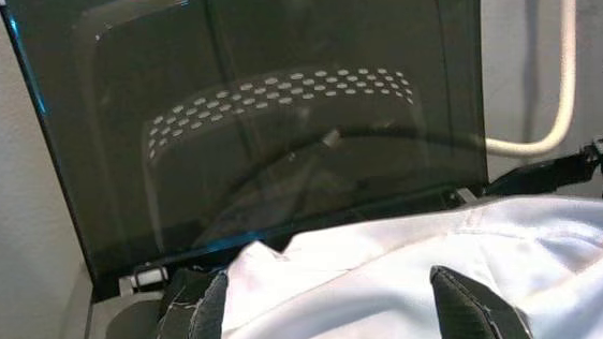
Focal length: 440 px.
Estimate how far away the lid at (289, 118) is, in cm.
43.5
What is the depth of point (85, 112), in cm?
36.8
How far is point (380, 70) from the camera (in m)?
0.431
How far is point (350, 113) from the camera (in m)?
0.439
